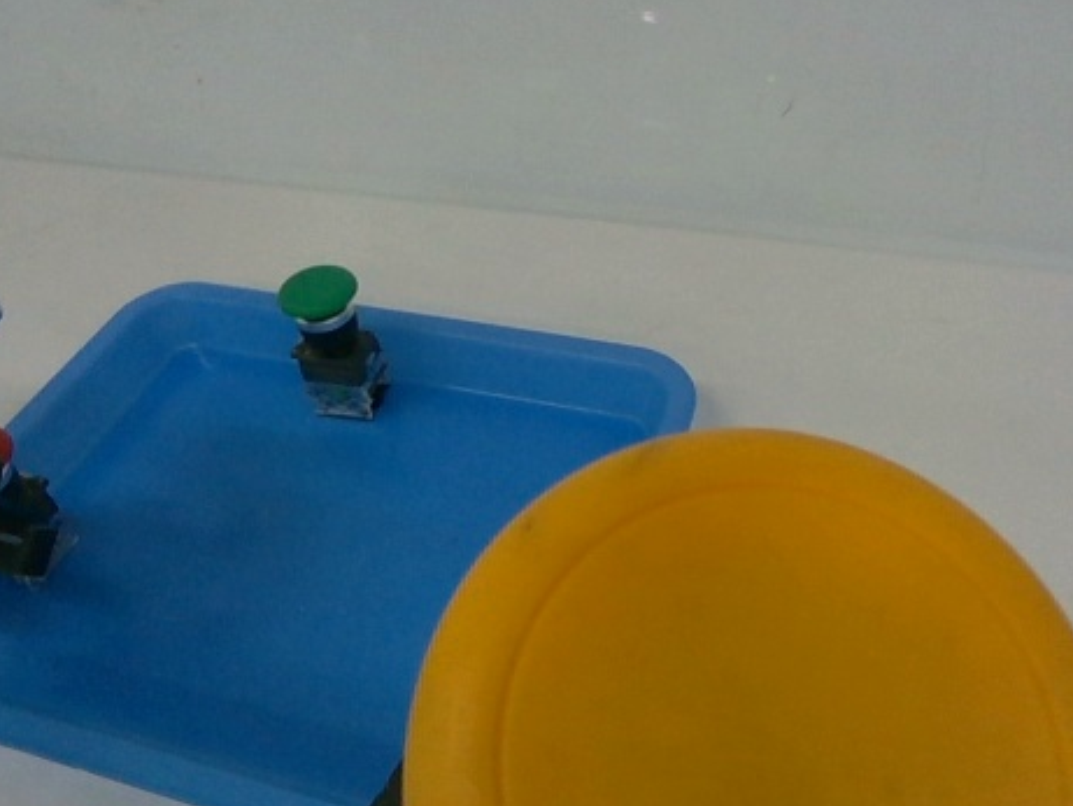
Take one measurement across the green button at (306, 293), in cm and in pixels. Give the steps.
Physical size ~ 3.6 cm
Edges: (280, 293), (354, 293)
Size in the image = 354 - 280 = 74 px
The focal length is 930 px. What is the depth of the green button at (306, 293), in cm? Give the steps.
Distance from the camera = focal length * physical size / size in the image = 930 * 3.6 / 74 = 45.2 cm
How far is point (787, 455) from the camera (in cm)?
7.5
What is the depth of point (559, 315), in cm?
54.1
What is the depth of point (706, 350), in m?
0.512
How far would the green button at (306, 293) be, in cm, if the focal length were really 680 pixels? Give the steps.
Distance from the camera = focal length * physical size / size in the image = 680 * 3.6 / 74 = 33.1 cm
